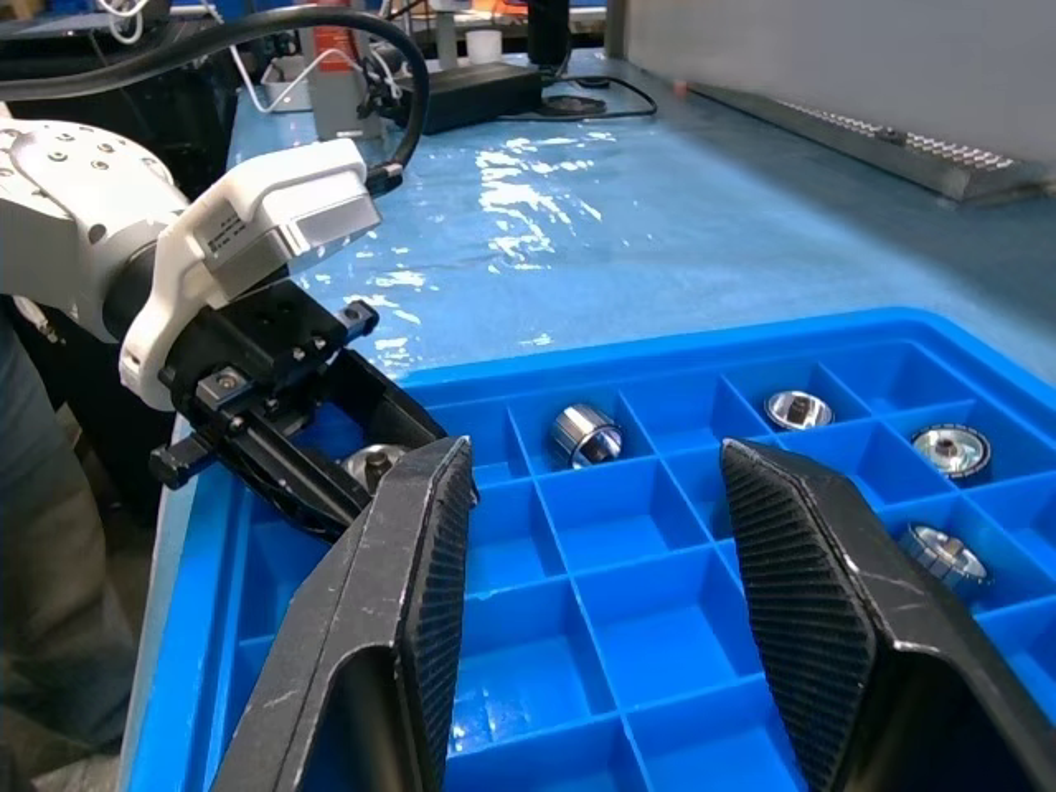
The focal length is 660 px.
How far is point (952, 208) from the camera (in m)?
0.59
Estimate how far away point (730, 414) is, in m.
0.29
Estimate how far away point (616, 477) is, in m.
0.25
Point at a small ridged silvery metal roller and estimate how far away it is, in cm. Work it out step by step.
Position in the image: (584, 436)
Opposite edges: (551, 442), (617, 427)
Span in the image = √((617 - 551)² + (442 - 427)²) = 68 px
Real span ≈ 2.8 cm
Distance from the camera = focal length × real span / span in the image = 660 × 2.8 / 68 = 27.2 cm
